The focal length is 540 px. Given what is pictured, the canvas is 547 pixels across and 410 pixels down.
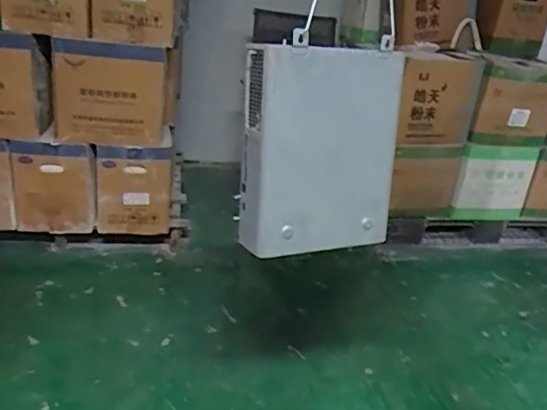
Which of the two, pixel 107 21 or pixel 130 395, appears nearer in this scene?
pixel 130 395

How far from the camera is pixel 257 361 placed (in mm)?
1691

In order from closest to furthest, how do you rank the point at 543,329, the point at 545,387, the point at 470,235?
the point at 545,387 → the point at 543,329 → the point at 470,235

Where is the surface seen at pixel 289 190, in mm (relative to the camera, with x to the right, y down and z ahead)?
(32, -28, 1076)

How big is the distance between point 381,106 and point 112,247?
60.44 inches

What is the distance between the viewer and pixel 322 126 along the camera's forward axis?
104.8cm

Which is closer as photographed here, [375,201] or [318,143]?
[318,143]

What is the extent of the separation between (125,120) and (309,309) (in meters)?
0.975

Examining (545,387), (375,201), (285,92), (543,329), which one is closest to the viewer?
(285,92)

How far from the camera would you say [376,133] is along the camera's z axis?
1.104 metres

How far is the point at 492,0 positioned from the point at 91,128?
185.9 centimetres

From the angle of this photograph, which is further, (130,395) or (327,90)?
(130,395)

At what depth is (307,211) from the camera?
1.105m

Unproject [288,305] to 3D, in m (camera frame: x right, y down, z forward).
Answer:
(0.056, 0.371, 2.012)

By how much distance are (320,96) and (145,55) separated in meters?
1.123

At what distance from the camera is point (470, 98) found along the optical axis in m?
2.371

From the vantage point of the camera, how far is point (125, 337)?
1.900m

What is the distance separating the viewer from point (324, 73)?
100.7 cm

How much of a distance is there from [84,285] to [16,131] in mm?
601

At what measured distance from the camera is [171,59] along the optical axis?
2183 millimetres

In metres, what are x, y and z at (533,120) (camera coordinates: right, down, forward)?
(1.190, -0.387, 2.487)

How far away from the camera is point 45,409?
1.443 metres

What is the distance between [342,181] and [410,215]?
1.535 metres
